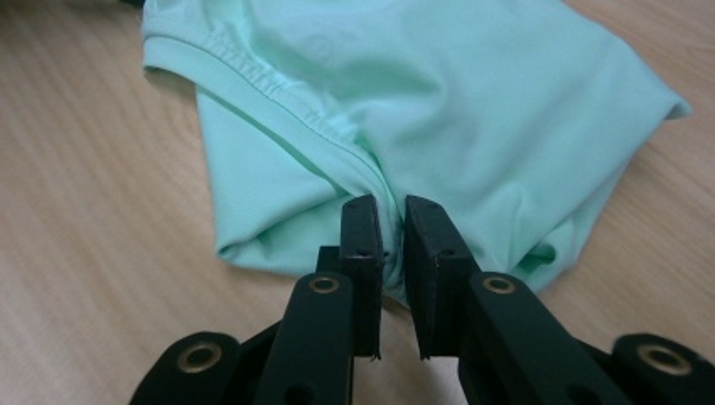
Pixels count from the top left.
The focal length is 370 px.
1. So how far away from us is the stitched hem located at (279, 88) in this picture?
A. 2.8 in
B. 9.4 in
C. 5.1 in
C
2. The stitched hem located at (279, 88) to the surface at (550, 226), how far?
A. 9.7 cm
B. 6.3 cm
A
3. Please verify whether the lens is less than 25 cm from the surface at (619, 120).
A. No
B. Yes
B
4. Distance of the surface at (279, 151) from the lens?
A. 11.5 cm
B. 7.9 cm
A
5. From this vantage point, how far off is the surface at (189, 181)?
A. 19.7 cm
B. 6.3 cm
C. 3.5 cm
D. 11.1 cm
D
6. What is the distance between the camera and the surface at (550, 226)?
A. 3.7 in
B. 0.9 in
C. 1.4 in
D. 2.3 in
A
